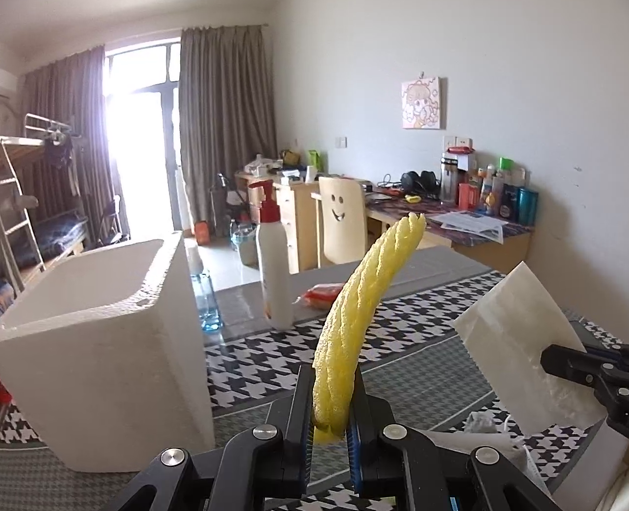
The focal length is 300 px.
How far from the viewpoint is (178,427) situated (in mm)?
185

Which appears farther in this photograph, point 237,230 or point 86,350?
point 237,230

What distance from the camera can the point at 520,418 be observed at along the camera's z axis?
15.3 cm

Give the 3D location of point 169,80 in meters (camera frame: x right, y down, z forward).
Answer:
(-1.822, -2.270, 3.025)

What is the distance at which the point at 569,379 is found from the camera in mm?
119

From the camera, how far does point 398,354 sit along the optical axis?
1.134ft

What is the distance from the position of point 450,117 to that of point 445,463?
1612 mm

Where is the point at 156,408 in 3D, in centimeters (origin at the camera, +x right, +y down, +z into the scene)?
(-11.5, 10.4, 17.3)

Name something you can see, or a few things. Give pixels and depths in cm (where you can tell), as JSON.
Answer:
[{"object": "white foam box", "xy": [96, 337], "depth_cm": 14.4}, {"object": "red packet", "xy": [321, 294], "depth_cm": 45.9}, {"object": "blue spray bottle", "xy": [206, 298], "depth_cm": 39.5}, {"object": "yellow foam net sleeve", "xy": [360, 307]}, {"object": "white pump bottle", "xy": [275, 268], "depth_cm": 37.8}]

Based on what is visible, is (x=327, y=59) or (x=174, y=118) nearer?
(x=327, y=59)

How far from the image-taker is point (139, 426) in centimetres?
17.3

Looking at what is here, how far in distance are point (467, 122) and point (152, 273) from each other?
4.911ft

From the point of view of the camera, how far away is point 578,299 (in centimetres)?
84.4

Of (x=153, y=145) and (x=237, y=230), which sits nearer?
(x=237, y=230)

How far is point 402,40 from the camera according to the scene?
1.435 meters

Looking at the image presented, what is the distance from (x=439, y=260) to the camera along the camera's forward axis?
63.3cm

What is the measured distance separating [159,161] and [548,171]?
12.468 ft

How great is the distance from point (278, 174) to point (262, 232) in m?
2.498
